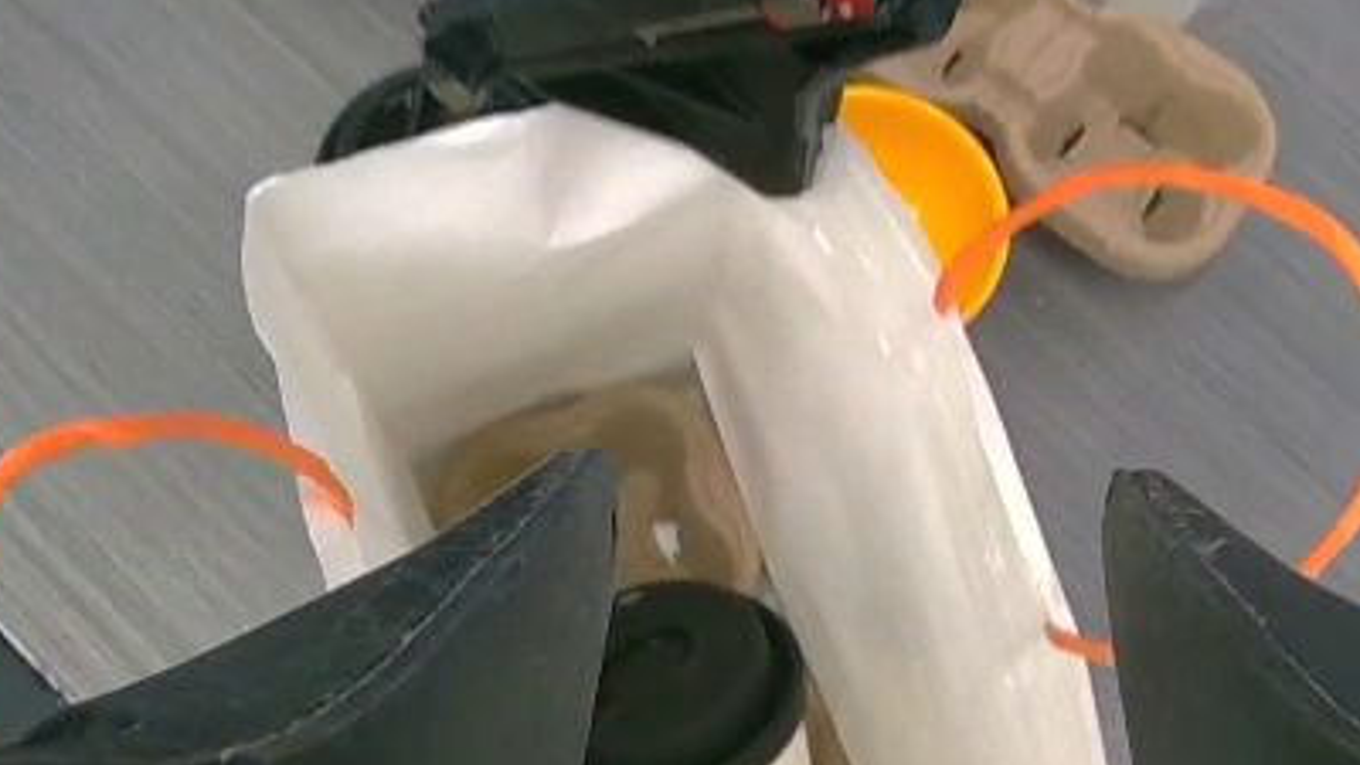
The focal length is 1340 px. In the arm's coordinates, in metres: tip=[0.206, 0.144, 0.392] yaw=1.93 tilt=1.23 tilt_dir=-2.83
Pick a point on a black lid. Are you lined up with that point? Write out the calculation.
Black lid: at (705, 671)
Spot straight below the gripper: (743, 698)
Offset right in the image ≈ -0.011 m
Offset up in the image ≈ 0.008 m
Image right, in the arm's axes = (cos(yaw), sin(yaw)) = (cos(1.93), sin(1.93)) = (-0.352, 0.936)
Image up, in the arm's axes = (-sin(yaw), cos(yaw)) = (-0.936, -0.352)
Move = offset right · image right + offset up · image up = -0.011 · (-0.352, 0.936) + 0.008 · (-0.936, -0.352) = (-0.004, -0.013) m
New position = tip + move = (0.206, 0.144) + (-0.004, -0.013) = (0.202, 0.131) m
Length of the move = √((-0.004)² + (-0.013)²) = 0.014 m
Lined up (within 0.02 m)? 0.014 < 0.02, so yes
